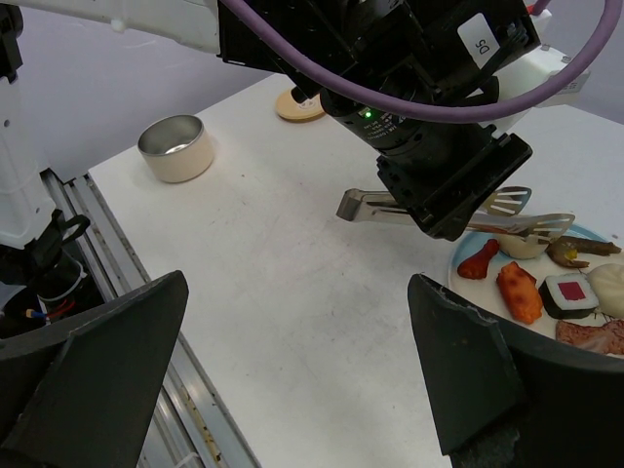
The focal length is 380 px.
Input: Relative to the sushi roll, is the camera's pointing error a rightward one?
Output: no
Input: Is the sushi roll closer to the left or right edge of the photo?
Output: right
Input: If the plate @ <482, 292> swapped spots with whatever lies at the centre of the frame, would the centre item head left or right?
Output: right
